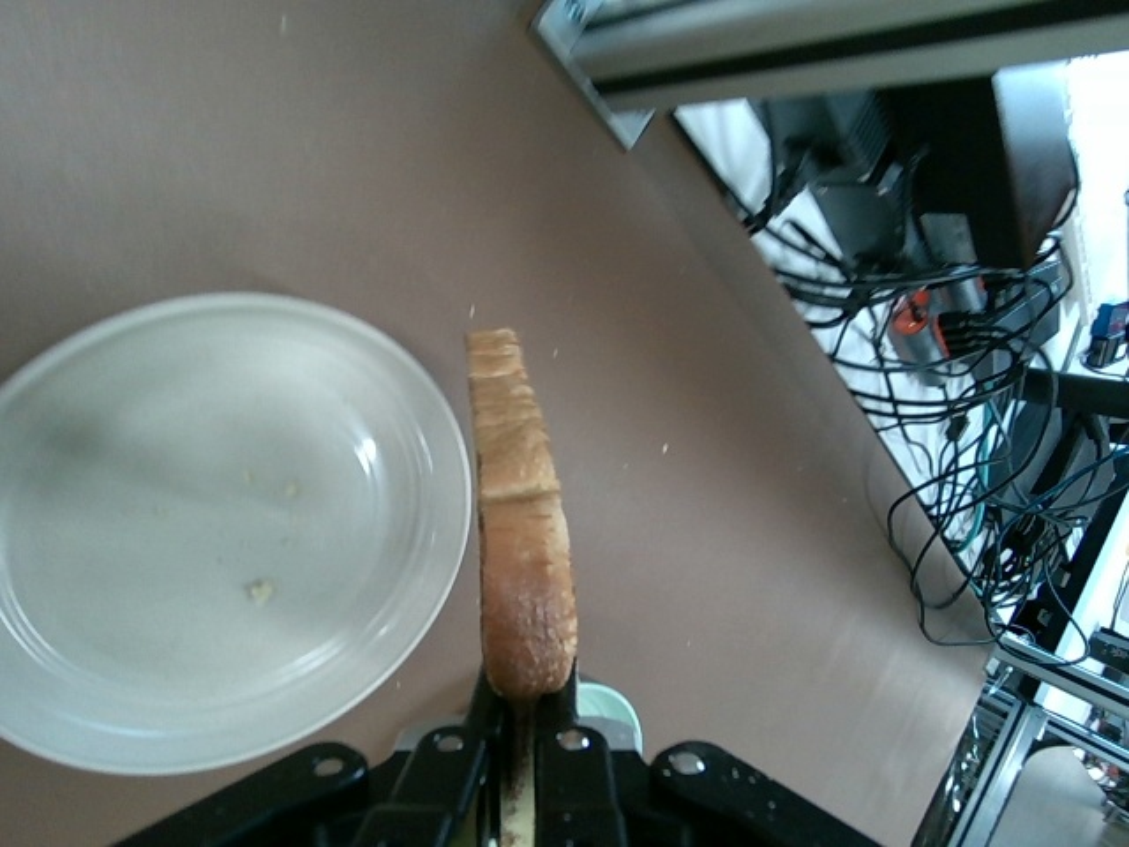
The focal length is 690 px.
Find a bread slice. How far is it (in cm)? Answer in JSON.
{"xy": [523, 530], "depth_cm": 12.8}
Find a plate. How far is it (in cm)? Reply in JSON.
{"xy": [237, 472], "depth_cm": 28.0}
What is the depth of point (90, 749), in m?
0.260
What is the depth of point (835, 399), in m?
0.599
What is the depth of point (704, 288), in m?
0.452
